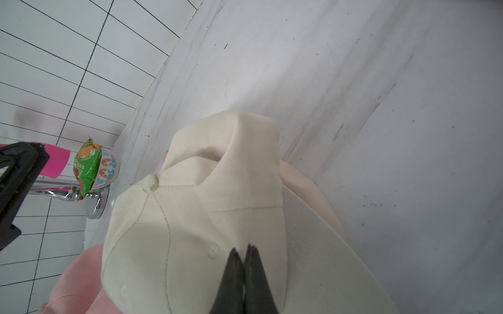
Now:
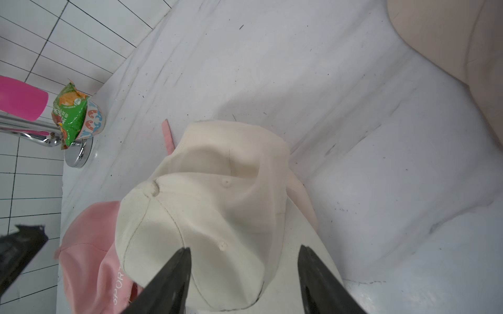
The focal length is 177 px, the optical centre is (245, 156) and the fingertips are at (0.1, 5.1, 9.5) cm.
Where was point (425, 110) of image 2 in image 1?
[450, 46]
